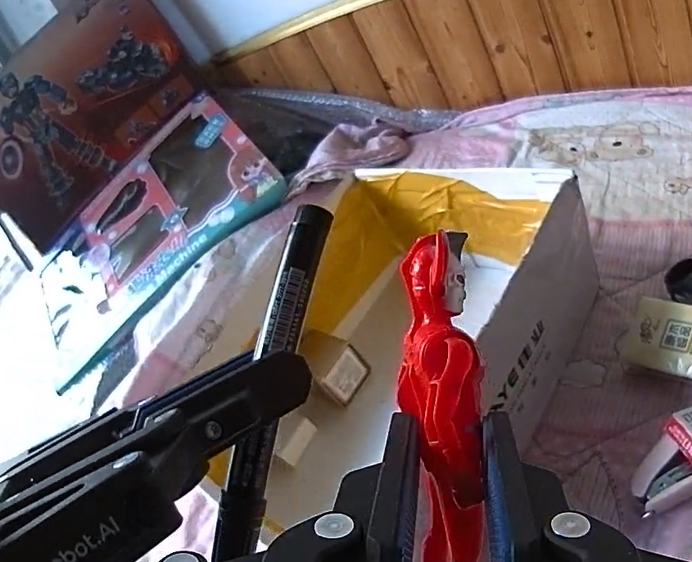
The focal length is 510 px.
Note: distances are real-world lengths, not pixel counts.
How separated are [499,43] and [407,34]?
0.14 metres

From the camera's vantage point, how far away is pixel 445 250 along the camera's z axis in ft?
0.40

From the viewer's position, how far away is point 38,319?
0.78 meters

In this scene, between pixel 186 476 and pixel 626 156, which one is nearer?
pixel 186 476

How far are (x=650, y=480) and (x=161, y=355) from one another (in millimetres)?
553

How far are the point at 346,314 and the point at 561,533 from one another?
425 mm

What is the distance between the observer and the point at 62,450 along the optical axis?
0.469 ft

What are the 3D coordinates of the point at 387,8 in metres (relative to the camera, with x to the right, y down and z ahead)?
(0.043, -0.381, 0.634)

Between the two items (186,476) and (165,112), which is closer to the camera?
(186,476)

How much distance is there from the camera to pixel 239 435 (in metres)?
0.13

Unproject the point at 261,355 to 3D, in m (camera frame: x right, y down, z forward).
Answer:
(-0.028, 0.024, 0.161)

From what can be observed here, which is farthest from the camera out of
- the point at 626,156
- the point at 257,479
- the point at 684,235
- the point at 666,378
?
the point at 626,156

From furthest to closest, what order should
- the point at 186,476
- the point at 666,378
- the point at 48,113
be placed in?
1. the point at 48,113
2. the point at 666,378
3. the point at 186,476

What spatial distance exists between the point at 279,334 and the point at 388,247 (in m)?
0.37

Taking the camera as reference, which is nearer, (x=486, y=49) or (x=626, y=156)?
(x=626, y=156)

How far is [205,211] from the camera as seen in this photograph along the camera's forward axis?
2.368 ft

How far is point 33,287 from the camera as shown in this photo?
819mm

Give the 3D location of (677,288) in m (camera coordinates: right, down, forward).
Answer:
(0.246, 0.004, 0.319)

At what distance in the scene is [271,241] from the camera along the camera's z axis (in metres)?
0.69

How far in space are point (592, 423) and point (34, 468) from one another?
32.8cm

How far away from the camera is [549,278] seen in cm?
30.3

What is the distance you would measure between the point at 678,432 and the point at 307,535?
0.829 feet

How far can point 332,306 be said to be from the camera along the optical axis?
48.4 centimetres
